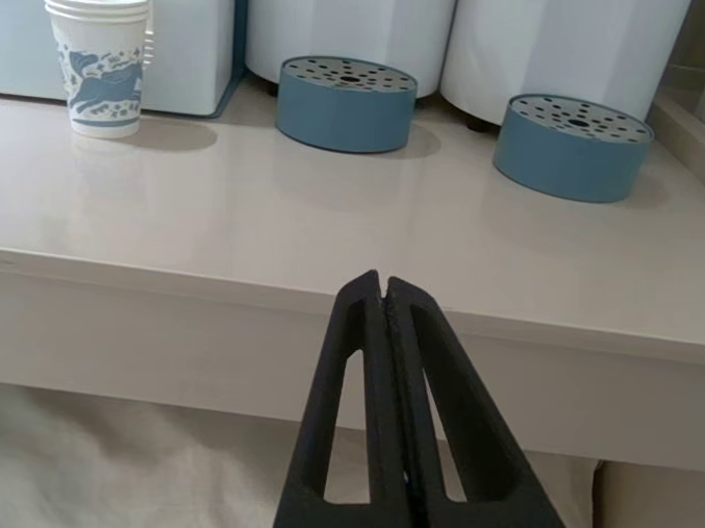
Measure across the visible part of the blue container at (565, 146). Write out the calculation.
True size: about 11.2 cm
Endpoints: (500, 129), (639, 167)
Size in the image = sqrt((639 - 500)^2 + (167 - 129)^2) = 144 px
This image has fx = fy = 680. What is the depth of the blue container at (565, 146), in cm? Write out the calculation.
Distance from the camera = focal length * true size / size in the image = 680 * 11.2 / 144 = 52.9 cm
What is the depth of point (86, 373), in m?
0.43
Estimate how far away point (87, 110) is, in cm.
51.6
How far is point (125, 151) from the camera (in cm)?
51.6
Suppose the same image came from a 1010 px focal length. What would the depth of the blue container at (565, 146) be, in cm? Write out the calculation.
Distance from the camera = focal length * true size / size in the image = 1010 * 11.2 / 144 = 78.6 cm
